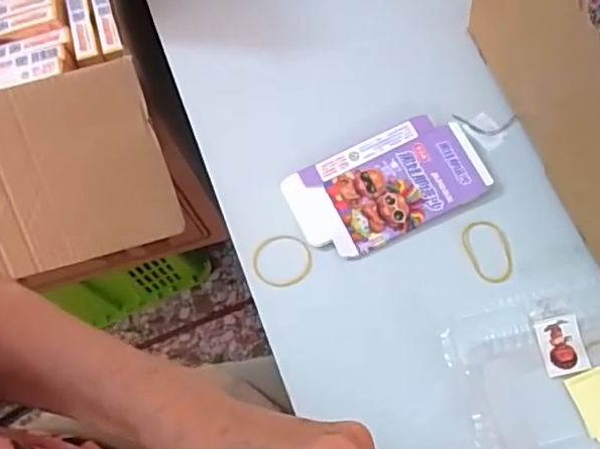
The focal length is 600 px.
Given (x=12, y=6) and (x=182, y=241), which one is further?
(x=182, y=241)

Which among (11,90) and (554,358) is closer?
(554,358)

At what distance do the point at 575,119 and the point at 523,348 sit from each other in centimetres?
16.4

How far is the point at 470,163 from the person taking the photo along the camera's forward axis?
1.539 feet

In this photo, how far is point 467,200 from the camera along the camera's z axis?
460 mm

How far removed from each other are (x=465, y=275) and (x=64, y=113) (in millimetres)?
394

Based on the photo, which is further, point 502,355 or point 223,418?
point 502,355

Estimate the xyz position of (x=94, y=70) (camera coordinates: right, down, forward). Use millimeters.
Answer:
(-190, -143, 586)

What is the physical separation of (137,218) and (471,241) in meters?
0.335

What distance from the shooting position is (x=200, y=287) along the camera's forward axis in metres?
1.189

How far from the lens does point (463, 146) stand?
1.553 ft

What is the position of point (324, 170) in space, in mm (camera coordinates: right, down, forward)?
(20, -43, 484)

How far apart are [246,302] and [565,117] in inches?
33.87

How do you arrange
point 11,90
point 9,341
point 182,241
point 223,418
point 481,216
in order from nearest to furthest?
point 223,418
point 9,341
point 481,216
point 11,90
point 182,241

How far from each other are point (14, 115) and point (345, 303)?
1.181 feet

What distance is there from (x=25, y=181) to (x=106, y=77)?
0.125 metres

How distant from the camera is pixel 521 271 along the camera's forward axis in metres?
0.435

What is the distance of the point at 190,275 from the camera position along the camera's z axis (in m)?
1.170

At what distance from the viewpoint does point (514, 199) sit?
0.461 m

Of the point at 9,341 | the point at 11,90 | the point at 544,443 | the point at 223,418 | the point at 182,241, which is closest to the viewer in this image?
the point at 223,418

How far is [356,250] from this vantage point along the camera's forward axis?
1.506 feet

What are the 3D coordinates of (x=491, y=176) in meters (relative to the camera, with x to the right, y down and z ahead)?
(0.153, -0.038, 0.466)

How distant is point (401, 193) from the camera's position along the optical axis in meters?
0.466
